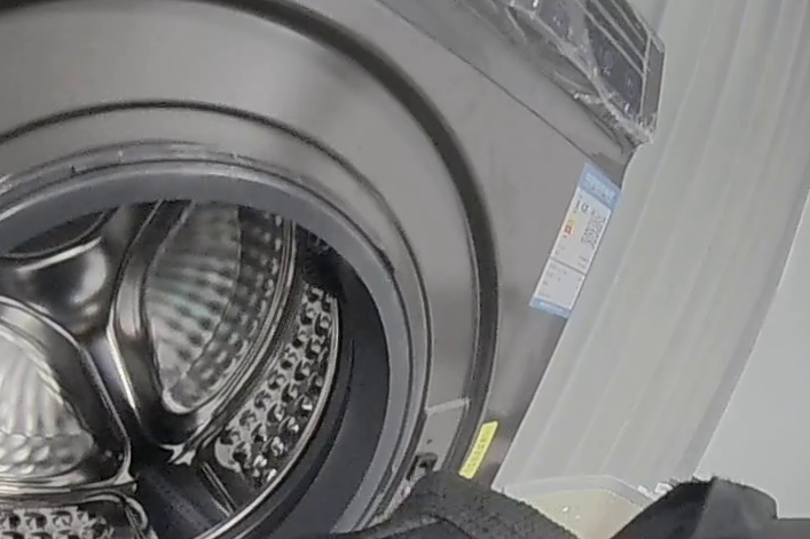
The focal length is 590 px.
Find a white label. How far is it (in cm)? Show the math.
Position in the image: (592, 204)
Endpoints: (550, 312), (604, 175)
Span in the image = √((604 − 550)² + (312 − 175)²) = 147 px
Real span ≈ 11.6 cm
Depth = focal length × real span ÷ span in the image = 590 × 11.6 ÷ 147 = 46.6 cm
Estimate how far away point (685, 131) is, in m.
1.29
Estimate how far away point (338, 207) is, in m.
0.31
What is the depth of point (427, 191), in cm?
34.7
